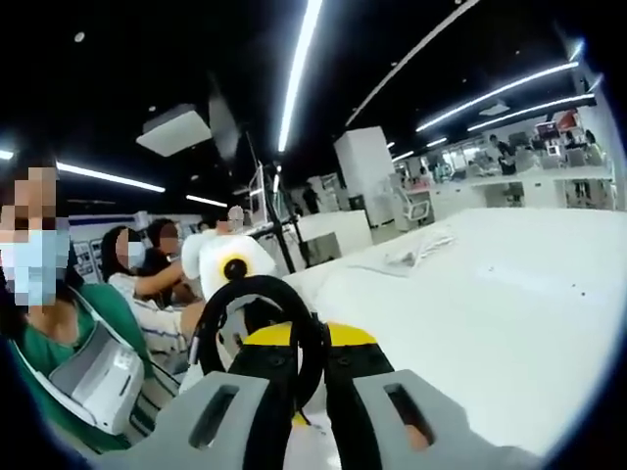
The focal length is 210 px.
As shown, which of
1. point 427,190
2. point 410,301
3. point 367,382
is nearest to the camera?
point 367,382

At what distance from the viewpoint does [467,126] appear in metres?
3.363

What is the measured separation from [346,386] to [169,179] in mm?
5294

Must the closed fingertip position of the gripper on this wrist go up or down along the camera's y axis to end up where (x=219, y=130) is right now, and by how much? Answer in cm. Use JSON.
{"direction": "up", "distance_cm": 58.6}

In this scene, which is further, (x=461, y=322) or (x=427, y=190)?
(x=427, y=190)

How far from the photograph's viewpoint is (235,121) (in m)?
0.659

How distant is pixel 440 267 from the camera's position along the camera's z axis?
398 millimetres

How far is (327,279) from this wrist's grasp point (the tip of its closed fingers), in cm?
44.8

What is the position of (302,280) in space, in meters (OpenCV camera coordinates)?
(-0.027, 0.139, 0.620)

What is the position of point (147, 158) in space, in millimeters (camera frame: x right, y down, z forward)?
(-3080, -1447, 2795)

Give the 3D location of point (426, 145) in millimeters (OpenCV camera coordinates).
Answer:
(3056, -2374, 4508)

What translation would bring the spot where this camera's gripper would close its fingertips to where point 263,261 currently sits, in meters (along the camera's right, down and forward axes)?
(-0.056, -0.030, 0.060)

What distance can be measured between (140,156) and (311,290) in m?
4.078

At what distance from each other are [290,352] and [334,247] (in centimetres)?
216.2

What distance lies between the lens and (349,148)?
437.1cm

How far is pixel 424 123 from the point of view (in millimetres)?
4032

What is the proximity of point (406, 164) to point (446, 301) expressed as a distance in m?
5.491

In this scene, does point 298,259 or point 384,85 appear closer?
point 298,259

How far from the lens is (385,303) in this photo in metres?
0.351

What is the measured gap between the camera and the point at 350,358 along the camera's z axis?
0.238ft

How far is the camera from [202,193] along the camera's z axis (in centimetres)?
479.6

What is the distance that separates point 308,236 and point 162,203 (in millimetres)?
4288

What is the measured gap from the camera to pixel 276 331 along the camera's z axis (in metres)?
0.093

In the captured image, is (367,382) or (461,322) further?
(461,322)

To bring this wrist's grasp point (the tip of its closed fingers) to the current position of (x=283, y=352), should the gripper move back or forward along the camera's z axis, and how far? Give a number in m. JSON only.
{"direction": "back", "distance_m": 0.050}

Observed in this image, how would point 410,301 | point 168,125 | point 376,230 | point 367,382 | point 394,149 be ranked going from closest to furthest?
point 367,382, point 410,301, point 168,125, point 376,230, point 394,149

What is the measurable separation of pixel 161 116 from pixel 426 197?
4.110 metres
